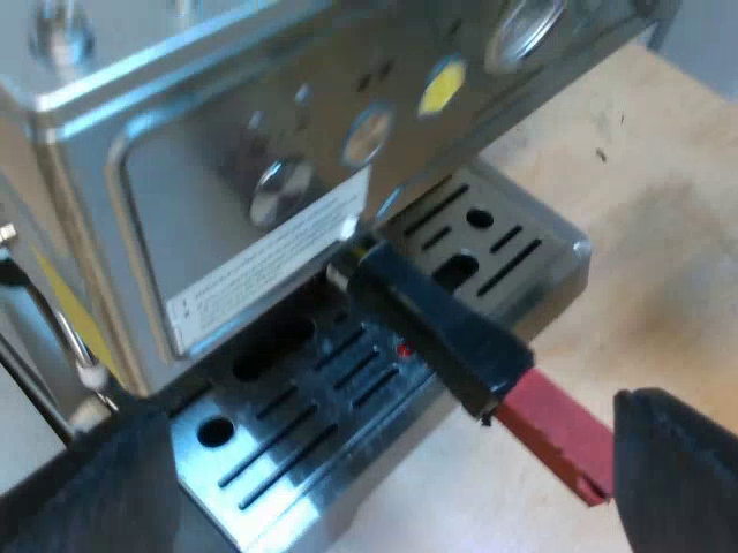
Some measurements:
Operator: I want to know how far the spot at (604, 172) is from the camera. Give it in cm. Digits only.
Robot: 58.9
Operator: Is the spot at (625, 475) set back farther from the camera than the spot at (638, 110)? Yes or no?
Robot: No.
Operator: What distance separates the spot at (82, 476) from the camera? Give it in cm. Digits only.
Robot: 9.1
Operator: Give the depth of the spot at (280, 195) relative to the camera. Give it in cm. Digits only.
Robot: 17.6
